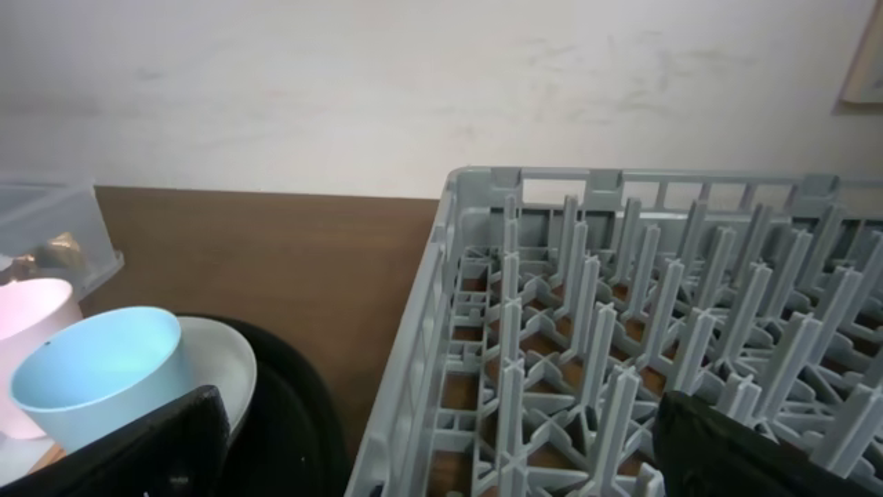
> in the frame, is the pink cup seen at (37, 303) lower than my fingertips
no
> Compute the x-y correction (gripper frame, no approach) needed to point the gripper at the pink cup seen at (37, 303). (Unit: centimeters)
left by 26.1 centimeters / down by 8.1 centimeters
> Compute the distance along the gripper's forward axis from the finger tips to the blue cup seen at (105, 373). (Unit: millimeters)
139 millimeters
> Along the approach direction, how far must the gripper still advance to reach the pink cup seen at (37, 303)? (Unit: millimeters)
173 millimeters
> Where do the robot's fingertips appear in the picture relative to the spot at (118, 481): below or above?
above
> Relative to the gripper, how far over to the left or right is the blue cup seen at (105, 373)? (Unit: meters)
left by 0.202 meters
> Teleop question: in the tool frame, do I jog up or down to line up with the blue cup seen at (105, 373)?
down
